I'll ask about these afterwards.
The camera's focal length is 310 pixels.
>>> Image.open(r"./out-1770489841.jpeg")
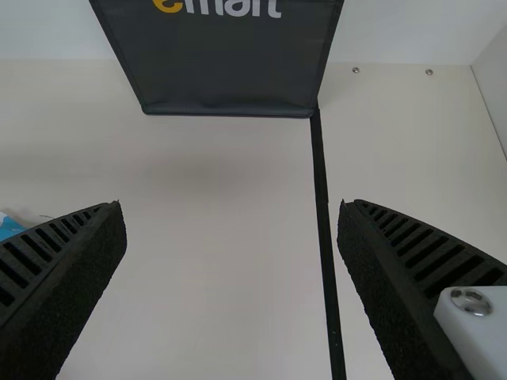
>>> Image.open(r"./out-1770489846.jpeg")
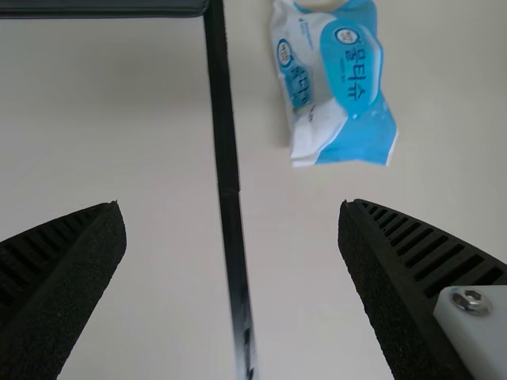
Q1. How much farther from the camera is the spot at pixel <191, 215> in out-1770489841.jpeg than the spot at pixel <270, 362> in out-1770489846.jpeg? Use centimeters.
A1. 18.8 centimeters

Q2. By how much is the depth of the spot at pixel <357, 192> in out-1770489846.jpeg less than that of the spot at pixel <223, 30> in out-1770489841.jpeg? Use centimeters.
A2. 10.5 centimeters

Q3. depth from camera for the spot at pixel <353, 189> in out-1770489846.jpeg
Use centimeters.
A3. 28.9 centimeters

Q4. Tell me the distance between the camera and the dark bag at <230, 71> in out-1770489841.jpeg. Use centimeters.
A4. 45.6 centimeters

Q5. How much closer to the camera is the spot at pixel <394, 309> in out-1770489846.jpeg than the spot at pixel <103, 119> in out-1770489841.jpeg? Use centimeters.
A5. 45.9 centimeters

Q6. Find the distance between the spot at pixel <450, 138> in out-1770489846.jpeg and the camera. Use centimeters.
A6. 30.4 centimeters

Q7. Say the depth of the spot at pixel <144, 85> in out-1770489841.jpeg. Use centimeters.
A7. 48.4 centimeters

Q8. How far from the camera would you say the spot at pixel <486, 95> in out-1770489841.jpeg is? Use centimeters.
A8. 57.2 centimeters

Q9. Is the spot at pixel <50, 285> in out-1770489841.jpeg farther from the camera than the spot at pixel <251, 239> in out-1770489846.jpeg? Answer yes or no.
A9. no

